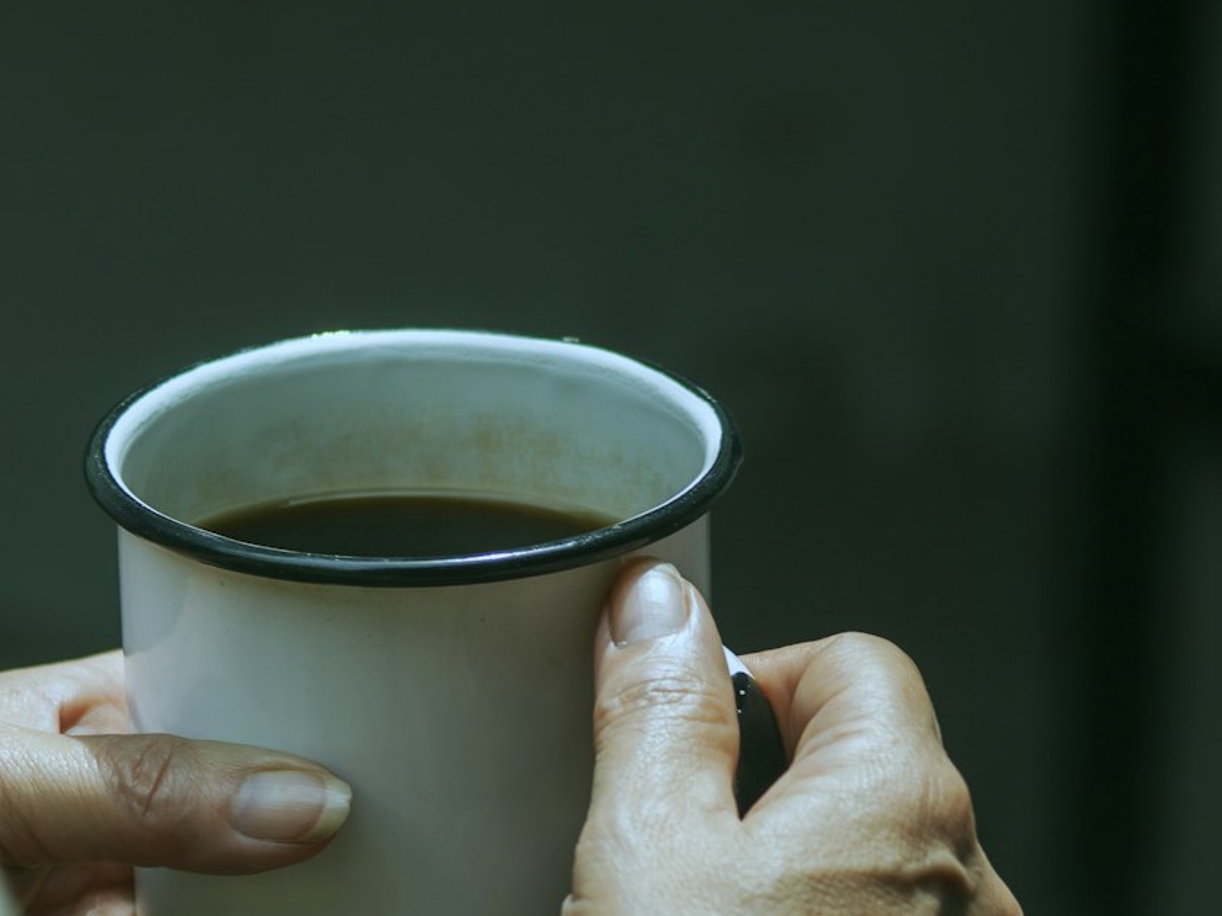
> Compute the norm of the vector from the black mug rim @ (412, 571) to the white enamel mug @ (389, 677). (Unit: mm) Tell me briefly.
That's roughly 17 millimetres.
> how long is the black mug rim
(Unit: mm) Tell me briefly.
It measures roughly 78 millimetres.
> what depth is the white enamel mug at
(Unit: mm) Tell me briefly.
453 millimetres or so.
